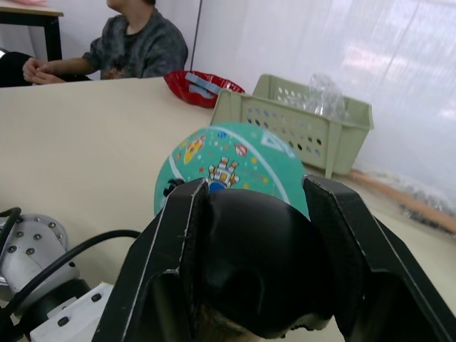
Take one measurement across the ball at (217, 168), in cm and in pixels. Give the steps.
Real size ~ 14.3 cm
Edges: (162, 167), (305, 171)
Size in the image = sqrt((305 - 162)**2 + (171 - 167)**2) = 143 px
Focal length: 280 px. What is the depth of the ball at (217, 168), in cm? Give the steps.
Depth = focal length * real size / size in the image = 280 * 14.3 / 143 = 28.0 cm
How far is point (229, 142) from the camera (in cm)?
26.5
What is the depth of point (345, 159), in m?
0.520
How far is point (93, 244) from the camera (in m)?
0.203
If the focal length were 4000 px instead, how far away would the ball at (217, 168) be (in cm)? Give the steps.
Depth = focal length * real size / size in the image = 4000 * 14.3 / 143 = 400.0 cm
